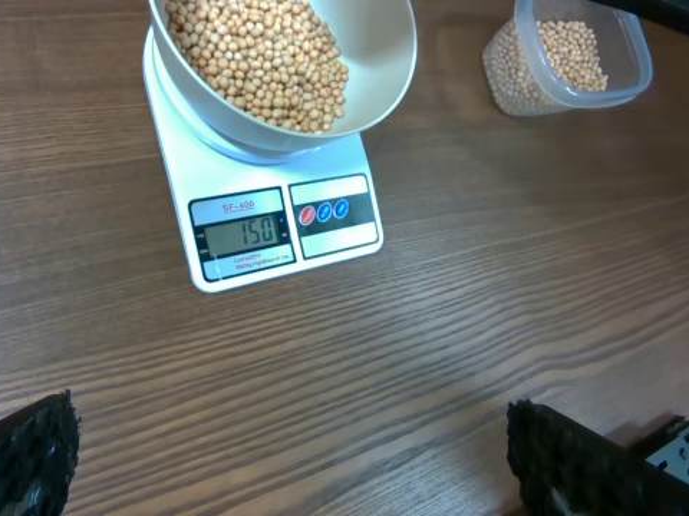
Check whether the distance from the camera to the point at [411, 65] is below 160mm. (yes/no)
no

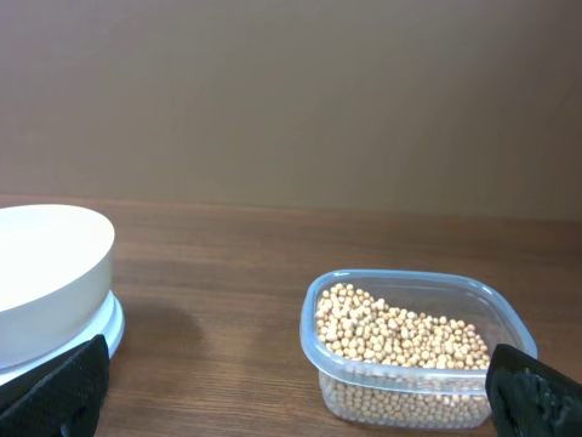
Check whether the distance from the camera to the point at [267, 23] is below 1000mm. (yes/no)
yes

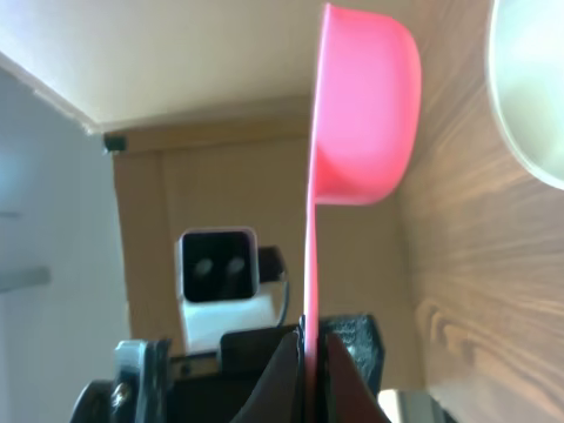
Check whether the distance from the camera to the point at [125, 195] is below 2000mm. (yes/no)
yes

